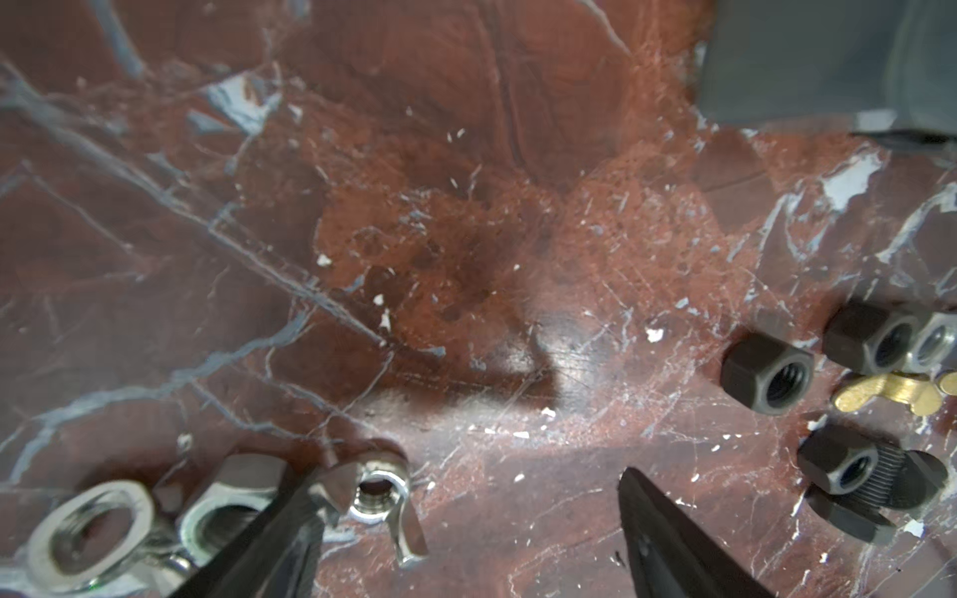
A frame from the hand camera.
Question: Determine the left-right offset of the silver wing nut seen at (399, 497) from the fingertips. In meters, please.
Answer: 0.023m left

